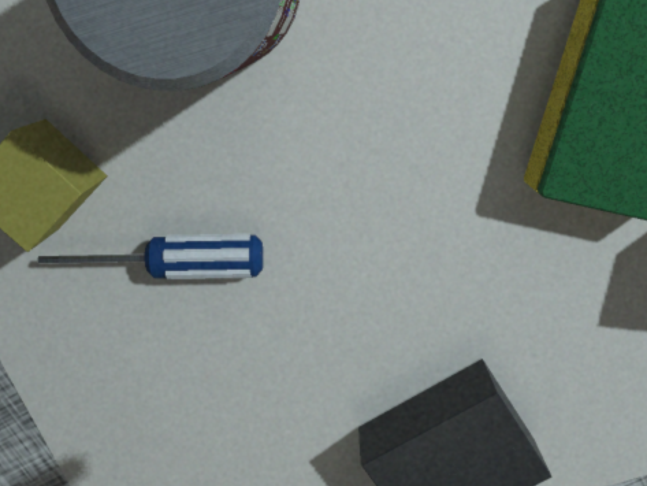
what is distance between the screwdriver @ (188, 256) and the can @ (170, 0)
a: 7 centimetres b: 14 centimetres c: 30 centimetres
b: 14 centimetres
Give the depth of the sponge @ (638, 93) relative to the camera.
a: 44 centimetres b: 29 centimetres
b: 29 centimetres
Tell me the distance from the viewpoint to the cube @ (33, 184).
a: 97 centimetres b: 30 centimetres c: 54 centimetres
b: 30 centimetres
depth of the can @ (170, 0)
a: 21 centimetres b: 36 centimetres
a: 21 centimetres
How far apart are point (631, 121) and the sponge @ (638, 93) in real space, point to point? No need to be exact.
1 centimetre
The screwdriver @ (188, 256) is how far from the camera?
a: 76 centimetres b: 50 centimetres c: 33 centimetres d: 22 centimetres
c: 33 centimetres
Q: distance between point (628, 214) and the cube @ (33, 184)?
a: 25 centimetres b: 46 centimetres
a: 25 centimetres
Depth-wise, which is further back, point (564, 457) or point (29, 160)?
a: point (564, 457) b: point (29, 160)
a: point (564, 457)
